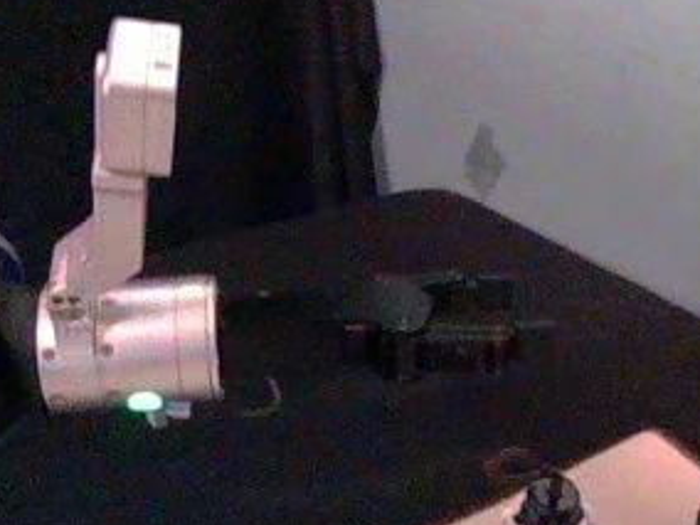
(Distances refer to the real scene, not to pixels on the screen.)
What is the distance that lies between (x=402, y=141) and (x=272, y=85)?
149 mm

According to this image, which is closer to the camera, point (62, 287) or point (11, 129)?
point (62, 287)

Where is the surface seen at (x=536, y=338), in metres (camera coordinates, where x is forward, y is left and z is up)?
(0.426, -0.083, -0.034)

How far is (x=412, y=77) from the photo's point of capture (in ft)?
3.287

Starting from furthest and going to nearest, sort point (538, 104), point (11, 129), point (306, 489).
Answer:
1. point (11, 129)
2. point (538, 104)
3. point (306, 489)

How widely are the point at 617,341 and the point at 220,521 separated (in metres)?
0.304

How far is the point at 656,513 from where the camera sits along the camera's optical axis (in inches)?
19.85

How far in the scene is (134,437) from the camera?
638mm

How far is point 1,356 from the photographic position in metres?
0.429

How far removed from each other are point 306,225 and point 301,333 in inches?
19.89

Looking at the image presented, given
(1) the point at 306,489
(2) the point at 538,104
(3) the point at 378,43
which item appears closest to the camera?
(1) the point at 306,489

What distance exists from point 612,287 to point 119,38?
51.2 cm

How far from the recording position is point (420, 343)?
419 mm

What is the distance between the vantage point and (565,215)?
82.8 cm

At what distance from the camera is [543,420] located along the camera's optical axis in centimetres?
59.9

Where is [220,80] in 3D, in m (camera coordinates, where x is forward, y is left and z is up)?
(1.019, 0.128, 0.186)

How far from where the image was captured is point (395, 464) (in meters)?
0.577

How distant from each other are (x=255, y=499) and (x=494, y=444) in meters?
0.143

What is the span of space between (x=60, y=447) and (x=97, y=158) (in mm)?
332

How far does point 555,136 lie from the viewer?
2.658 ft

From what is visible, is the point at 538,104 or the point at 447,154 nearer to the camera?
the point at 538,104

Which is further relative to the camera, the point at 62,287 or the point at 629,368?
the point at 629,368

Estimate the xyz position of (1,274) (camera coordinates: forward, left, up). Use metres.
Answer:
(0.441, 0.147, -0.005)
